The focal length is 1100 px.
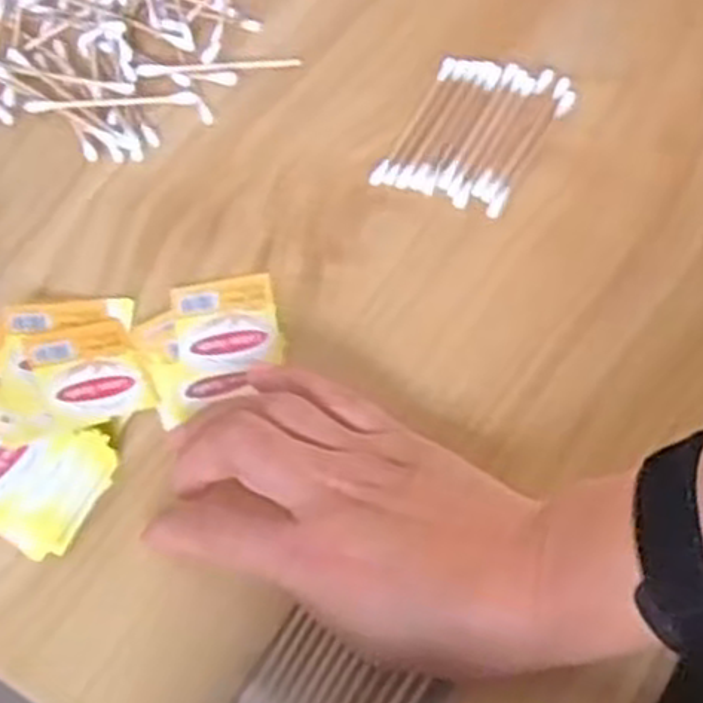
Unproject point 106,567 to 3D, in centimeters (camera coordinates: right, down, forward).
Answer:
(-8.7, 7.6, 38.8)

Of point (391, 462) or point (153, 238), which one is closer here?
point (391, 462)

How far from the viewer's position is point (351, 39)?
0.491 metres

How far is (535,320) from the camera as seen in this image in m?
0.425

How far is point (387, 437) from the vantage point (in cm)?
37.0

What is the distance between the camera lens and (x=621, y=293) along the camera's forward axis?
0.424 metres

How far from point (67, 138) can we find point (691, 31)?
27.5 centimetres

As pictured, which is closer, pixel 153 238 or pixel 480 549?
pixel 480 549

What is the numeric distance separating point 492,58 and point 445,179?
6.8cm

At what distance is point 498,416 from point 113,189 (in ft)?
0.620

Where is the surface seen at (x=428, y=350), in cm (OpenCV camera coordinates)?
(3.0, 0.0, 42.1)

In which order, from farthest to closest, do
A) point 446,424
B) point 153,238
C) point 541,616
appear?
point 153,238 → point 446,424 → point 541,616

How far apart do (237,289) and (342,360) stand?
0.053 m

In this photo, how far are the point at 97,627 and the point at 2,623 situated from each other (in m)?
0.034

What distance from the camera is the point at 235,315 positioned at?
16.94 inches

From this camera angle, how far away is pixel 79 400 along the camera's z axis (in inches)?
15.90

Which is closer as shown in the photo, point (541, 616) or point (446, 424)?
point (541, 616)

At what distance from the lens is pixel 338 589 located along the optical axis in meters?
0.332

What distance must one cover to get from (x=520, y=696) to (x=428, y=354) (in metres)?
0.136

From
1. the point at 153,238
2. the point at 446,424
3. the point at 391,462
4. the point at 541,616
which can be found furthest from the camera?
the point at 153,238

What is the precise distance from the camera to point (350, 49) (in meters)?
0.489

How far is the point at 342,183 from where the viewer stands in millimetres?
460

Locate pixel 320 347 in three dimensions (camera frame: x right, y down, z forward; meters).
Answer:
(-0.012, -0.002, 0.422)
